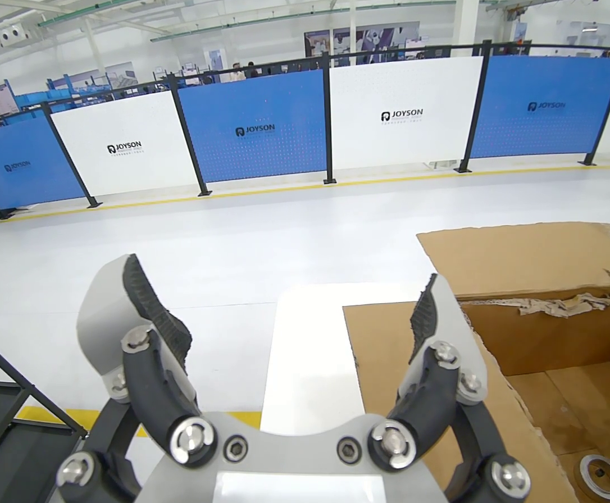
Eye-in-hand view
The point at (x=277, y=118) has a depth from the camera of 265.5 centimeters.
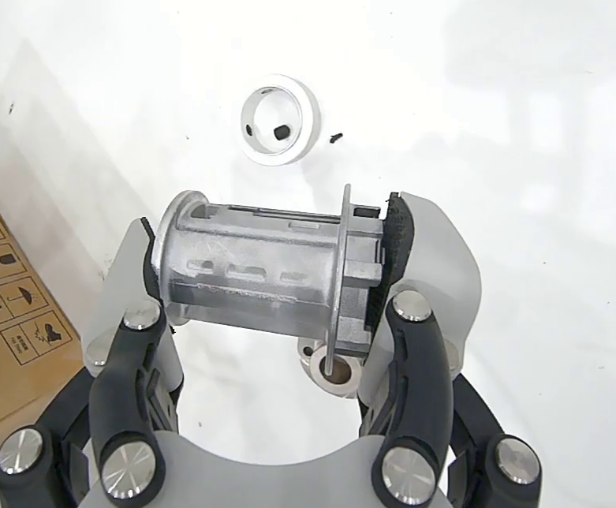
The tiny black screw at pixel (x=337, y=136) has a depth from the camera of 20.6 centimeters.
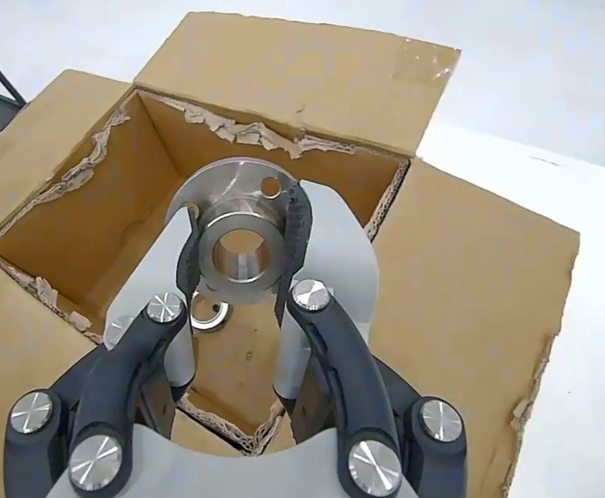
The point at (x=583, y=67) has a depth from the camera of 142.9 centimeters.
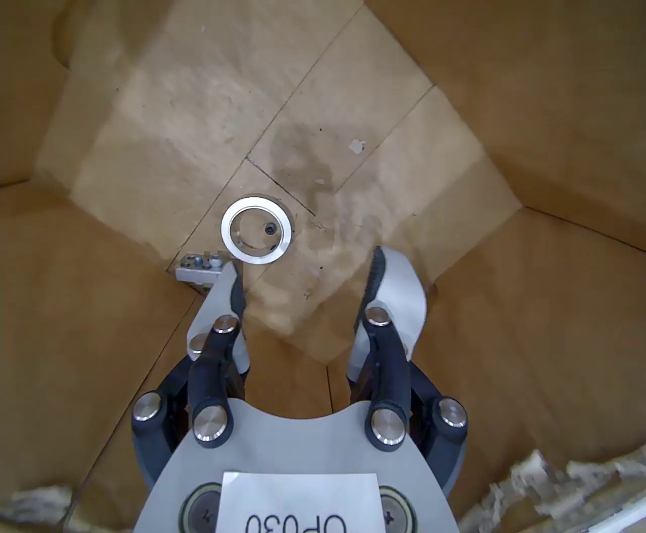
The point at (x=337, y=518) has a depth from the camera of 10.8 centimeters.
